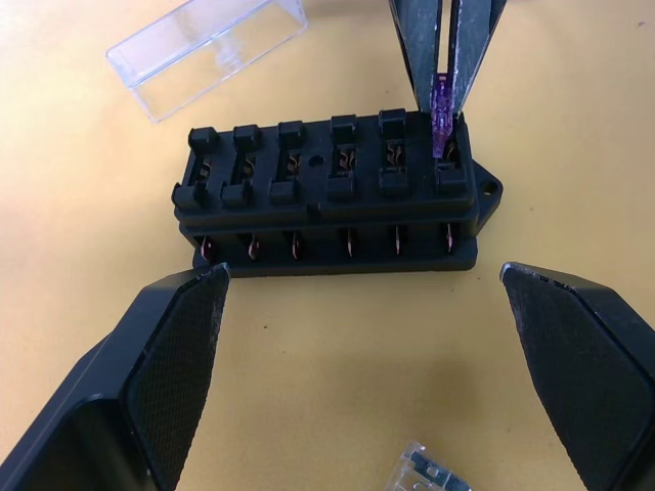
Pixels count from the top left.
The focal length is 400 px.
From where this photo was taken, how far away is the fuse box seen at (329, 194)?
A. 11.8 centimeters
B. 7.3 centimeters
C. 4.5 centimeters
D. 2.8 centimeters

A. 11.8 centimeters

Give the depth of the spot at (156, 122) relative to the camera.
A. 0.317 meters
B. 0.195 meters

B. 0.195 meters

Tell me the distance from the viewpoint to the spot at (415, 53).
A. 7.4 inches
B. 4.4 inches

B. 4.4 inches

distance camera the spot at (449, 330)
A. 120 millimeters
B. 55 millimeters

A. 120 millimeters

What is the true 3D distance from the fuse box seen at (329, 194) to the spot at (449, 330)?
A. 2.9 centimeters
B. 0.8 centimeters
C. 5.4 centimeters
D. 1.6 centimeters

C. 5.4 centimeters

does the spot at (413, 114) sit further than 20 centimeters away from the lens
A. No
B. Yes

A. No

